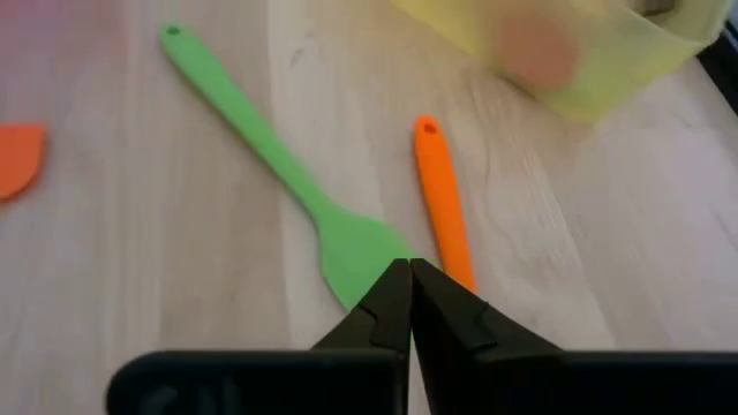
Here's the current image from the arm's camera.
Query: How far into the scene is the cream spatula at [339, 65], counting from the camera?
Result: I don't see any cream spatula in this image.
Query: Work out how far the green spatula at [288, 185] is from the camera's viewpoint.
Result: 0.167 metres
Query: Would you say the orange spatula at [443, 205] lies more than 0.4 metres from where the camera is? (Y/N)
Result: N
